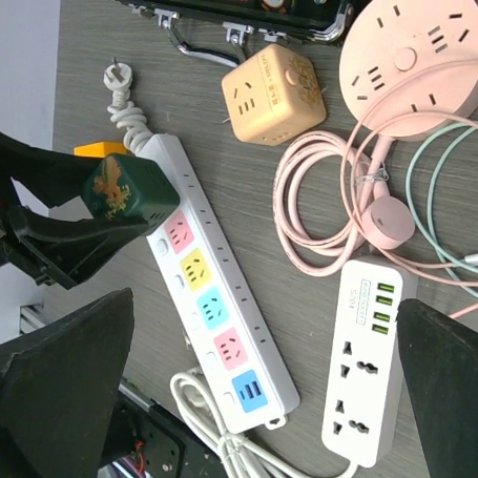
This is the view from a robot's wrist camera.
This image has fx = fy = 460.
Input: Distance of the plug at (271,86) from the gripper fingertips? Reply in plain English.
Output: The gap from the gripper tips to the plug at (271,86) is around 9.1 in.
